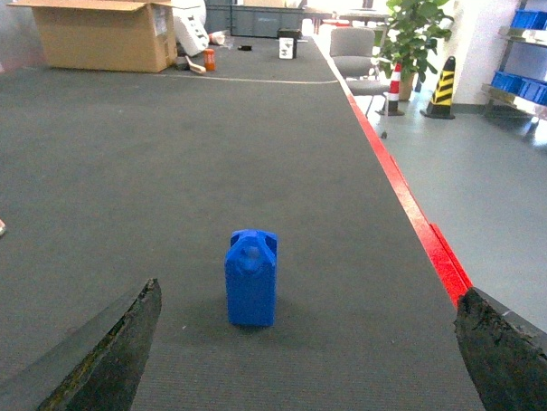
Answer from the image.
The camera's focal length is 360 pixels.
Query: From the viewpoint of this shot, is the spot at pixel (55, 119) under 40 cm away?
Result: no
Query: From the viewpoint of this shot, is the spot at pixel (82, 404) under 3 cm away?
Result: no
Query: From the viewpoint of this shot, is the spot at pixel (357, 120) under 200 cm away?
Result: yes
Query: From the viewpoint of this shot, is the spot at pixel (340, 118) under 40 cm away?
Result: no
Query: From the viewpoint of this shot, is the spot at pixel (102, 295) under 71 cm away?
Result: yes
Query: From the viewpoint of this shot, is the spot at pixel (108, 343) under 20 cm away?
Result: yes
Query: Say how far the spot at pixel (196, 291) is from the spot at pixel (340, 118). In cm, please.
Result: ~75.5 cm
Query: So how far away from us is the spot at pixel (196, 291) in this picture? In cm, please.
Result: ~39.4 cm
